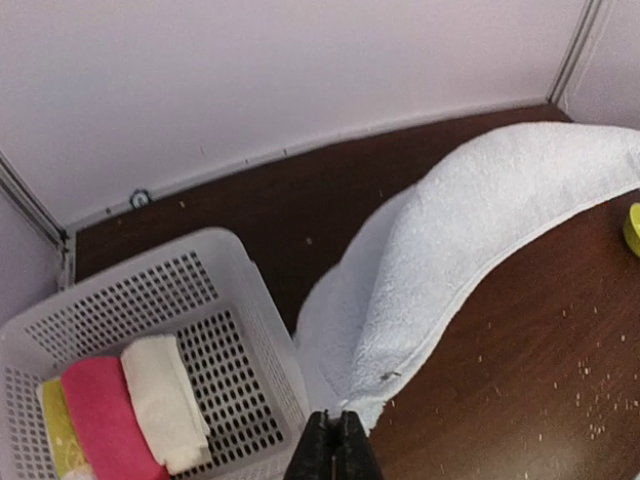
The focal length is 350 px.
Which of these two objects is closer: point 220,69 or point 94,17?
point 94,17

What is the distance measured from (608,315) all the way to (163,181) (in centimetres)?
75.4

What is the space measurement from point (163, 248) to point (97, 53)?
0.907ft

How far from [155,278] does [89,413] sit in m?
0.168

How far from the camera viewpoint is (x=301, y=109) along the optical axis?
0.545 metres

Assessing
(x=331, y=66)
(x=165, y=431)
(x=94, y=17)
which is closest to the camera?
(x=165, y=431)

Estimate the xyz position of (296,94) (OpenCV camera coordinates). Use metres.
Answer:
(-0.038, -0.232, 0.520)

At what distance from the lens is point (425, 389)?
0.355 meters

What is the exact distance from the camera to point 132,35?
34.3 centimetres

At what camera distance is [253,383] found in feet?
1.190

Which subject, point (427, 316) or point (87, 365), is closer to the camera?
point (427, 316)

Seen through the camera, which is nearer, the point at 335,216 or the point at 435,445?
the point at 435,445

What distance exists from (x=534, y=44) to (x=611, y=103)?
0.250 metres

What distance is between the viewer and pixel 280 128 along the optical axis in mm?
561

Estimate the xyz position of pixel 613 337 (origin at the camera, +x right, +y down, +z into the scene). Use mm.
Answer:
(435, 143, 368)

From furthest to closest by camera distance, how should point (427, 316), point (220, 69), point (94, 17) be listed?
point (220, 69)
point (94, 17)
point (427, 316)

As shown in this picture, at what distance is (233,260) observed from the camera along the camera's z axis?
34.3cm

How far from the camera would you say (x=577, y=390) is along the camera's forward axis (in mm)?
334

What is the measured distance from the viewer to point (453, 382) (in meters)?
0.358

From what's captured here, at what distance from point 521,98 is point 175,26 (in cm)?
78.0

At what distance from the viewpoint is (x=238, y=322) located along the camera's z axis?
1.310 feet

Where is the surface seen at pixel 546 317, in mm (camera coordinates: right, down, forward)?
(310, 105, 396)

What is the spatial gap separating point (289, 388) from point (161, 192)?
1.351ft
